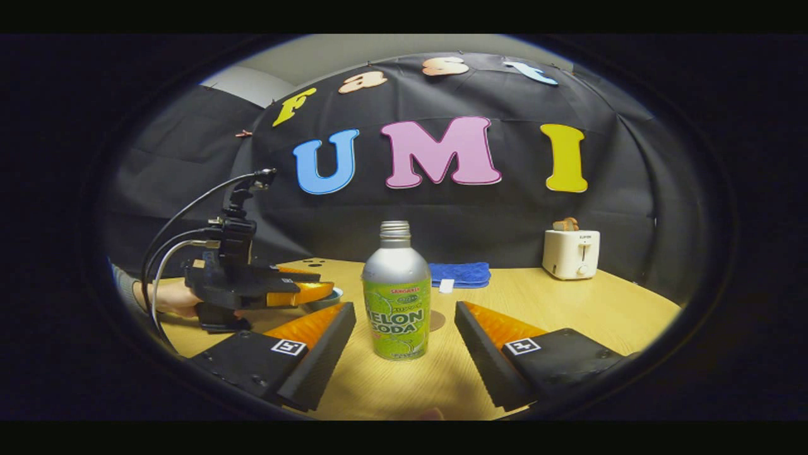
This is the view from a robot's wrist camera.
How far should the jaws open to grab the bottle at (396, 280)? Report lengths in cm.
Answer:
6.3cm
